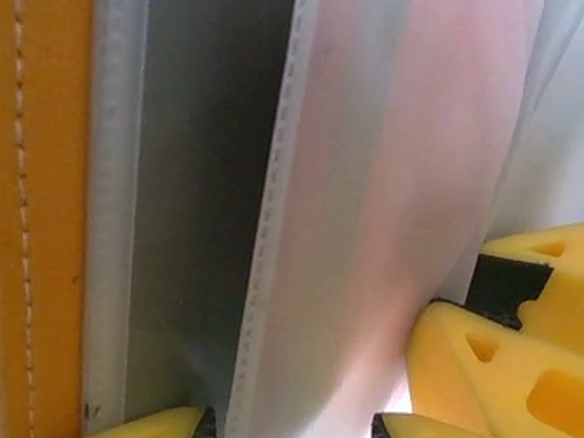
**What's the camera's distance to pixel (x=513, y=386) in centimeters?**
10.0 centimetres.

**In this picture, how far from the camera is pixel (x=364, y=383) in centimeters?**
11.6 centimetres.

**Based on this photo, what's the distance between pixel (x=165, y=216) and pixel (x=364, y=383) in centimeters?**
5.5 centimetres.

